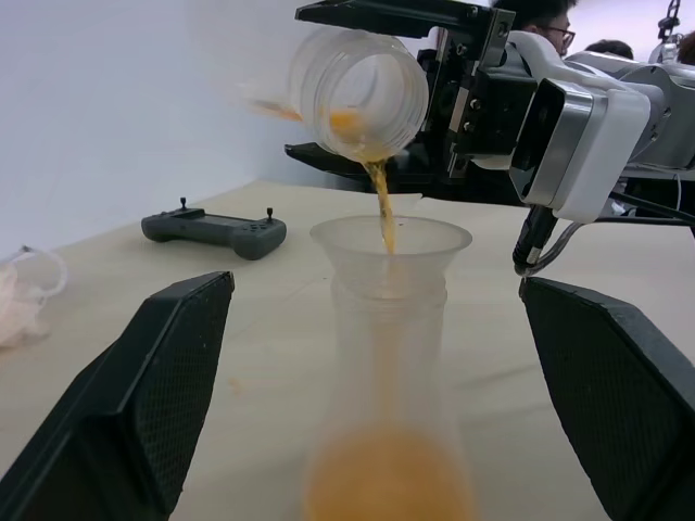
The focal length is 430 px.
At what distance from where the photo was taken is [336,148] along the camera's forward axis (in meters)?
0.188

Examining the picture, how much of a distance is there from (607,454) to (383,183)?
161 mm

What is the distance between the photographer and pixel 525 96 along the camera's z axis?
0.164 metres

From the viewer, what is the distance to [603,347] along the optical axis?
71 millimetres

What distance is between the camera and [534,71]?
0.562 ft

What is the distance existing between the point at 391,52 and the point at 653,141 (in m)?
0.148

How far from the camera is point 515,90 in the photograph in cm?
16.3

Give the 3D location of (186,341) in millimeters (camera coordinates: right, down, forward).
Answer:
(-27, 13, 72)

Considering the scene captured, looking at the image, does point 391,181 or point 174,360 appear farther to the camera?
point 391,181

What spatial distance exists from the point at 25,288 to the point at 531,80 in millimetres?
460

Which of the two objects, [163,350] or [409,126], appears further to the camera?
[409,126]

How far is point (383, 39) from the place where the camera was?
0.172 m

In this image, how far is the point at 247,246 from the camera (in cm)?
54.6

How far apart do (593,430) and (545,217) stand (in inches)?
5.23

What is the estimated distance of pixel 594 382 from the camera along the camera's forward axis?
0.240 feet

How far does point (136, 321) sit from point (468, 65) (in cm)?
16.6

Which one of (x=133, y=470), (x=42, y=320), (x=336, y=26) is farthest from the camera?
(x=42, y=320)

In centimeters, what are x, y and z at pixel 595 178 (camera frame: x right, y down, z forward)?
(9.2, -3.1, 15.6)

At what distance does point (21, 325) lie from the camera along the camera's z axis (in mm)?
392

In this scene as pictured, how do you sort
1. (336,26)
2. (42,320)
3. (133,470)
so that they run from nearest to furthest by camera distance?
(133,470)
(336,26)
(42,320)

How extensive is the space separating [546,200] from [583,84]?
4.7 cm

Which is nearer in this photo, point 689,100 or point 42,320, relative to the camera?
point 689,100

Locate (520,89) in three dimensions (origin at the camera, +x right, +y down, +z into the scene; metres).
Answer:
(0.067, -0.066, 0.163)
